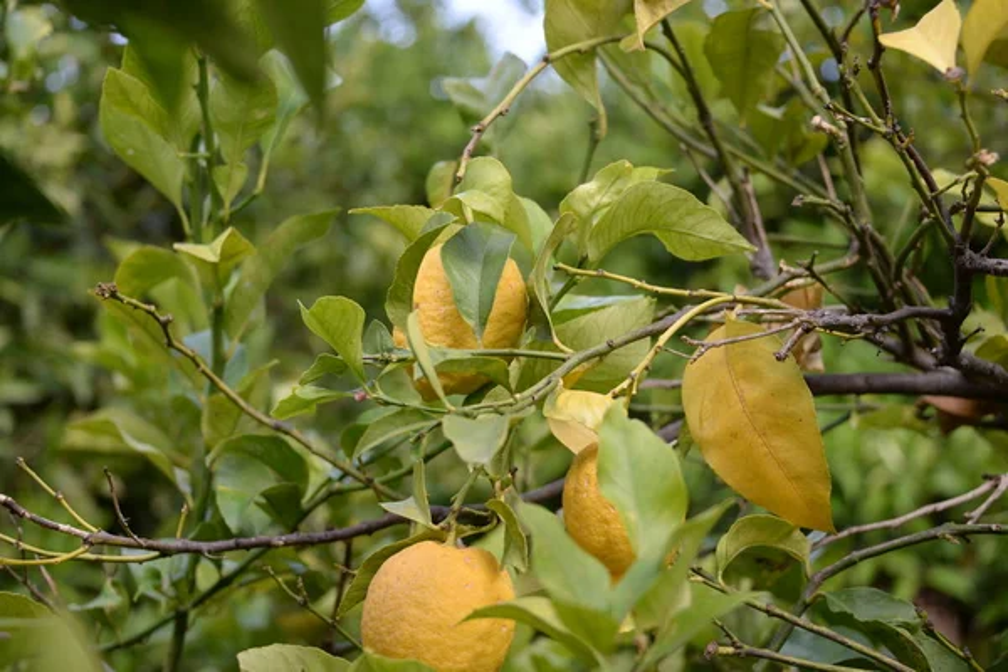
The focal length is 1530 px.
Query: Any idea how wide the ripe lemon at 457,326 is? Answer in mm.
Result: 65
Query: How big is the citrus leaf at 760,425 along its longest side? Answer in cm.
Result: 10.0
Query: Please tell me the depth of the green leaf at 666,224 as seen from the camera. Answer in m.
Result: 0.733
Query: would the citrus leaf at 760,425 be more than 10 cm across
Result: no
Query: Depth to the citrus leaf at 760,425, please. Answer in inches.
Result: 27.6
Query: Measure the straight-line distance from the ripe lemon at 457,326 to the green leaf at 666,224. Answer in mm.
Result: 112
